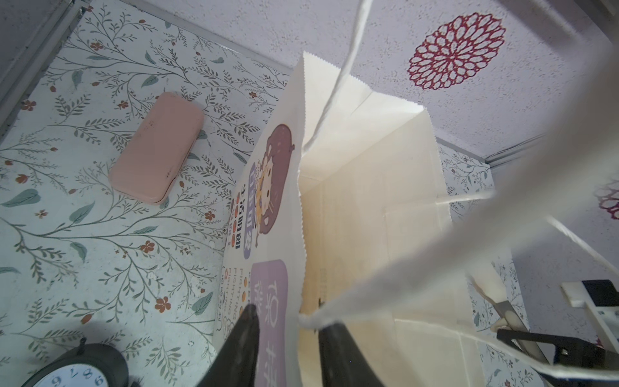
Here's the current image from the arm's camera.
Quick one: is the black alarm clock @ (93, 366) leftward of the tool tip? Return a boolean.
True

From the end effector's own viewpoint, up or down to point at the black alarm clock @ (93, 366)?
Direction: down.

How far off is the black alarm clock @ (93, 366) from whoever took this picture (centimetres)? Roughly is fine.
Around 22 cm.

What's the fingertip-to-target distance if the target is the small pink case @ (145, 170) (centimetres)? Roughly is fine.
My estimate: 30 cm.

